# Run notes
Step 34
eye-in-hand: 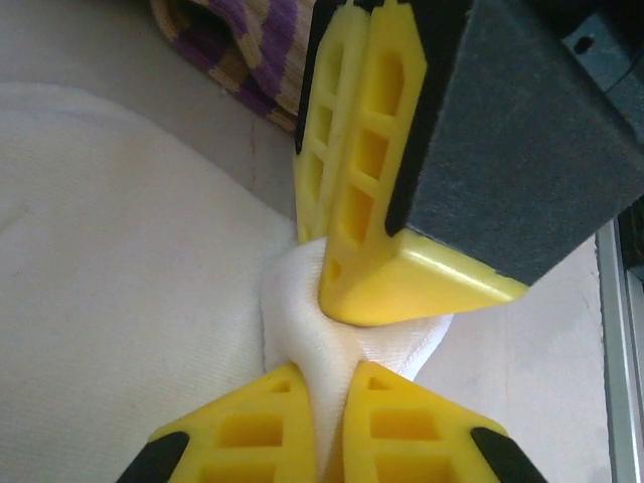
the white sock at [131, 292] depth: 3.6 inches
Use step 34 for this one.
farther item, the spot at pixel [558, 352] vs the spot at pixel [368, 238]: the spot at pixel [558, 352]
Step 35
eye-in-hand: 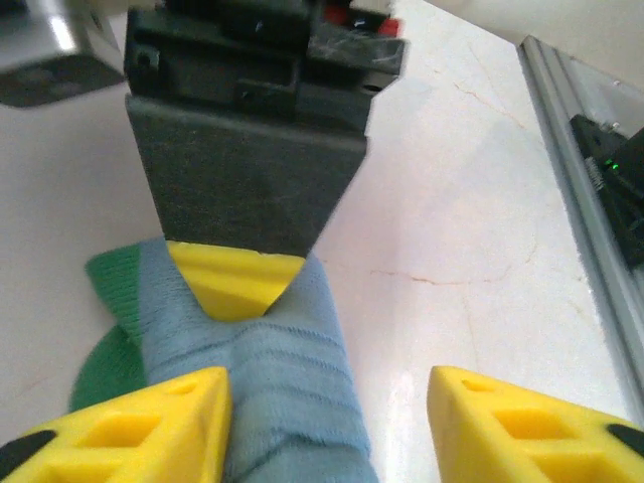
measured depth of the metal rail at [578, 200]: 12.3 inches
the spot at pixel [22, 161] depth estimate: 6.7 inches
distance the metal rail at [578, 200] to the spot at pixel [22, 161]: 14.3 inches
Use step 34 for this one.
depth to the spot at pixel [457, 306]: 3.1 inches
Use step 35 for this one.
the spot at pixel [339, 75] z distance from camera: 3.7 inches
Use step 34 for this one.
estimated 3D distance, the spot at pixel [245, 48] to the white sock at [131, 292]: 3.1 inches
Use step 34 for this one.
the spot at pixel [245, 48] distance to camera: 4.7 inches
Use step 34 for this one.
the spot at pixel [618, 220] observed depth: 11.8 inches
